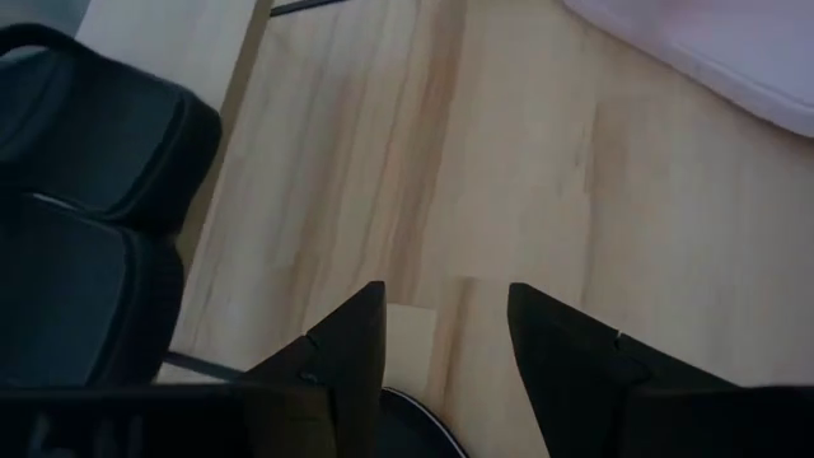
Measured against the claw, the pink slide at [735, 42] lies right.
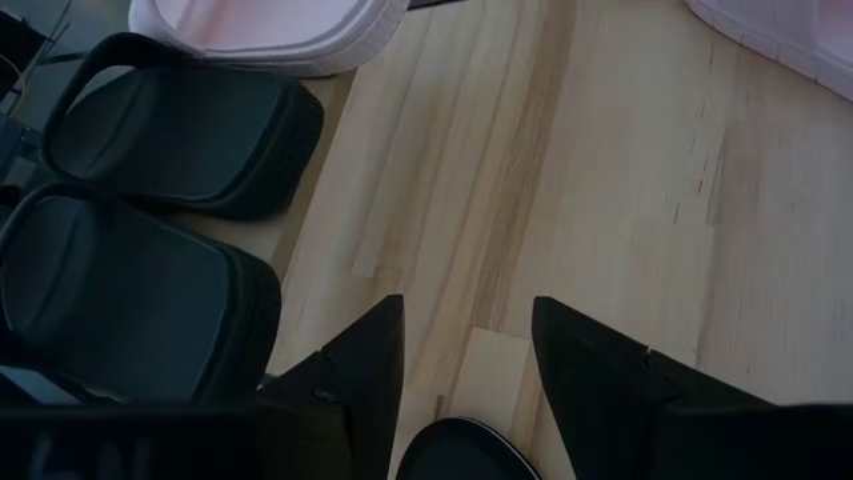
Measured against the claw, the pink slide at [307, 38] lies left.
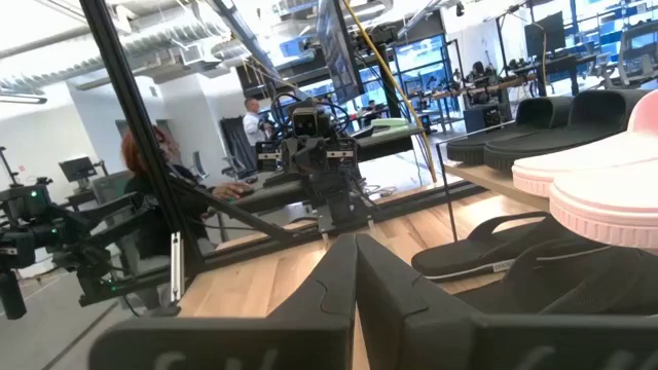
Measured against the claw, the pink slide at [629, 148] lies right.
